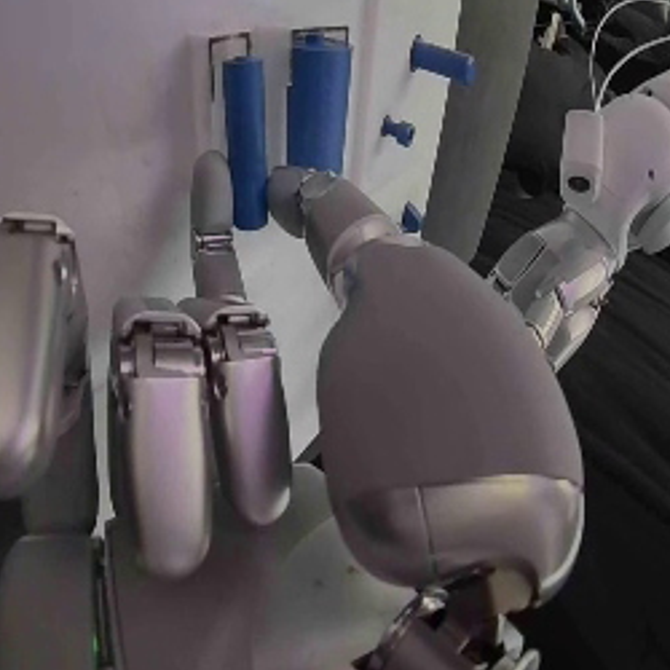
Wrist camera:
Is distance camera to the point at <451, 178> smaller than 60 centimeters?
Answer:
yes
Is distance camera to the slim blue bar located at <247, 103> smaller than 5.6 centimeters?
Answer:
no
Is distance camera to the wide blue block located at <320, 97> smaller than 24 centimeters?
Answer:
yes
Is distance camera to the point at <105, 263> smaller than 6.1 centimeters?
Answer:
no
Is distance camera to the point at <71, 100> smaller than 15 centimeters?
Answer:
yes
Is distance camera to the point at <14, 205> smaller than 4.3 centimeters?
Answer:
no
